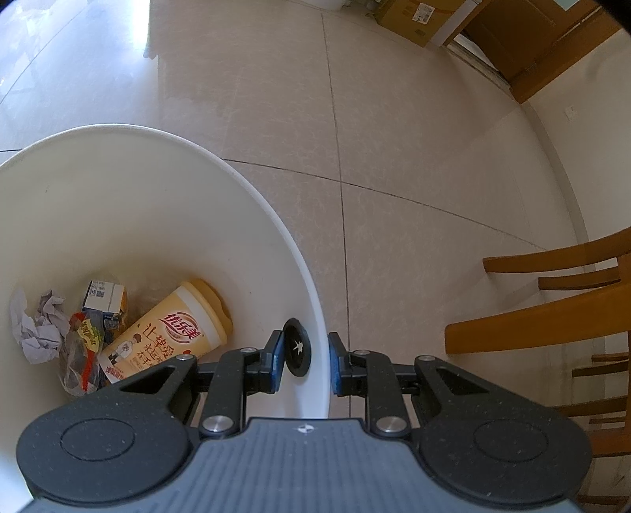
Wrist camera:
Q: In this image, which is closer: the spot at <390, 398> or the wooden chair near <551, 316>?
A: spot at <390, 398>
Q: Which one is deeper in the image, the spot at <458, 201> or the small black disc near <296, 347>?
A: spot at <458, 201>
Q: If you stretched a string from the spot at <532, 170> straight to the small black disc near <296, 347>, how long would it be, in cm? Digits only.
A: 146.9
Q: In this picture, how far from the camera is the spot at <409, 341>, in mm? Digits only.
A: 497
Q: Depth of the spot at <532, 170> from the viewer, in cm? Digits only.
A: 100.5
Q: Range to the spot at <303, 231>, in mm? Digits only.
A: 462
